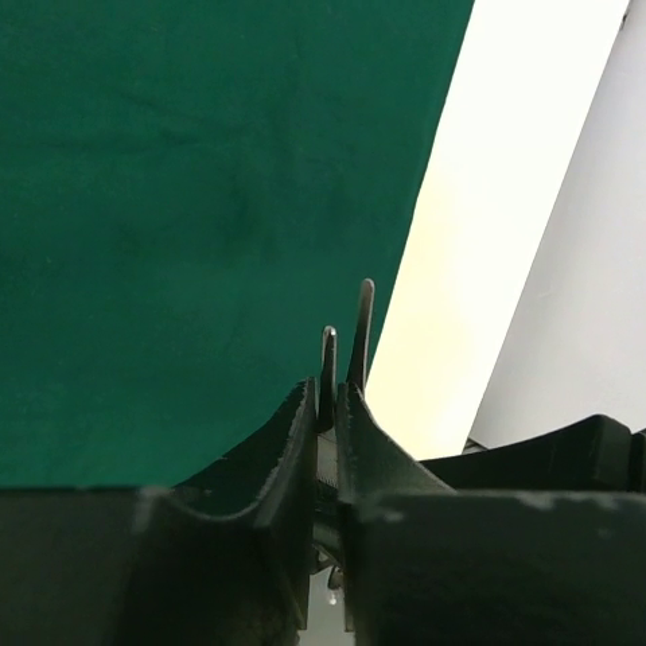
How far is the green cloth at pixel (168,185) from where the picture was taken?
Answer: Maybe 11.9 inches.
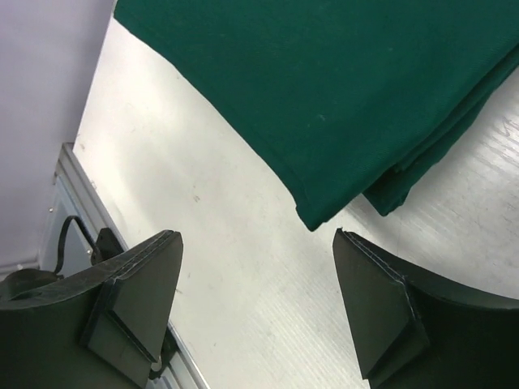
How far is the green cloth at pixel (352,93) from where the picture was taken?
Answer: Maybe 7.1 inches.
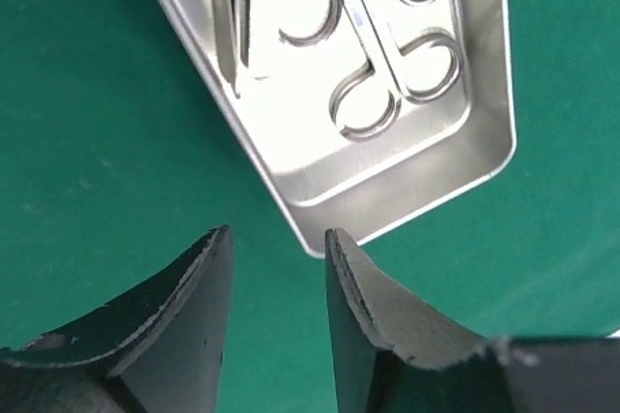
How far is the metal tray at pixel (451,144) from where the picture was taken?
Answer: Maybe 8.5 inches.
